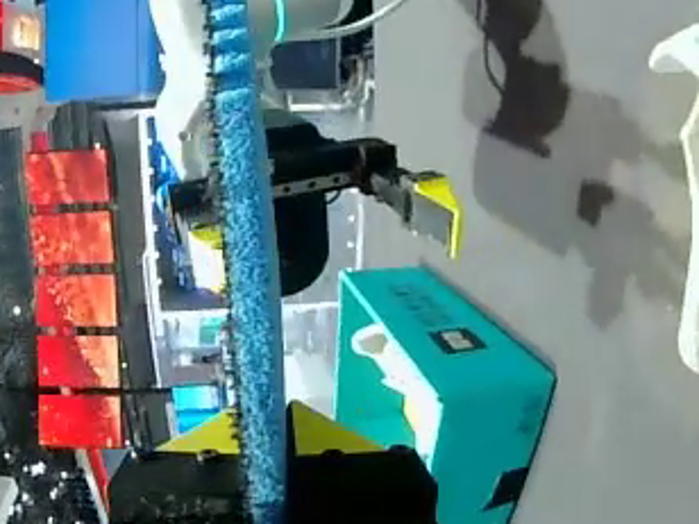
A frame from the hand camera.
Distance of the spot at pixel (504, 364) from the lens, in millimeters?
I'd say 487mm.

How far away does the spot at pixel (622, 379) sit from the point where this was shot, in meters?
The camera is 0.370m from the spot at pixel (622, 379).

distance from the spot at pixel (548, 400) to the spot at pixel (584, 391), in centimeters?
About 5.9cm apart.

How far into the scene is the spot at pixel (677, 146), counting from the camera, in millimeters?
The spot at pixel (677, 146) sits about 297mm away.

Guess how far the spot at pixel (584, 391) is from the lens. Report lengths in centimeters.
I'd say 42.1cm.

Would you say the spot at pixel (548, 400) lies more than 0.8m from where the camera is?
no

